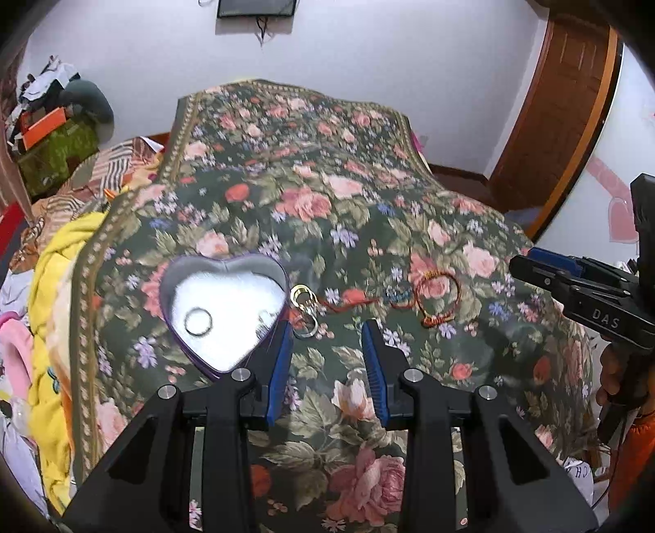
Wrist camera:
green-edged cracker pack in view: 0
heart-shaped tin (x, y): (223, 316)
